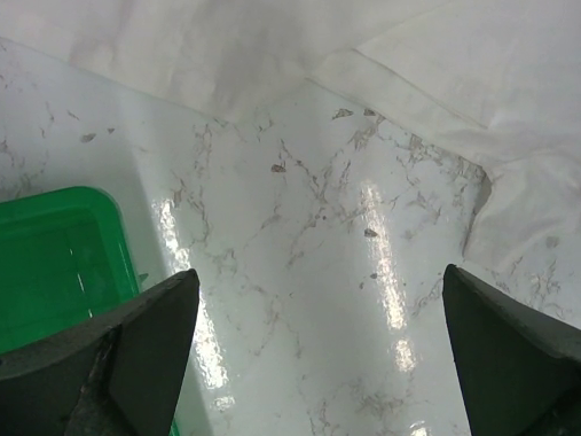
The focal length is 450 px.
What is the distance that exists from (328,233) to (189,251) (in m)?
0.10

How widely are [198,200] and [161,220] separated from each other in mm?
29

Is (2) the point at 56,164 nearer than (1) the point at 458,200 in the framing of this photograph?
Yes

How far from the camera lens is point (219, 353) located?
0.33 meters

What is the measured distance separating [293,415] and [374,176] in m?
0.20

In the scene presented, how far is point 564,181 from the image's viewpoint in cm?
36.3

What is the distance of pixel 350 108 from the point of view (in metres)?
0.33

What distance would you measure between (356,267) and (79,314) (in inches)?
7.75

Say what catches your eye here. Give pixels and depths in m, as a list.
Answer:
- white shirt (409, 38): 0.329 m

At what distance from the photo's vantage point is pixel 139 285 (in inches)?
10.34

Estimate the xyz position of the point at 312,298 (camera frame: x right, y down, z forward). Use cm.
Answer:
(1.7, 6.1, 33.9)

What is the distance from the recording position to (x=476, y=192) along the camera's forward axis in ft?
1.15

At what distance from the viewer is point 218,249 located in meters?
0.32

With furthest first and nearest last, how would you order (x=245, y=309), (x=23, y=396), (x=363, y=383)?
(x=363, y=383) > (x=245, y=309) > (x=23, y=396)

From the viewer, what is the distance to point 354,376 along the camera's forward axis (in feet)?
1.16

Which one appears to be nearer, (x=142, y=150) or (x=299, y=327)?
(x=142, y=150)

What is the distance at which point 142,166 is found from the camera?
309 mm

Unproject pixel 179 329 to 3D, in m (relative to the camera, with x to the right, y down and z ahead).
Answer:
(-0.031, 0.032, 0.129)
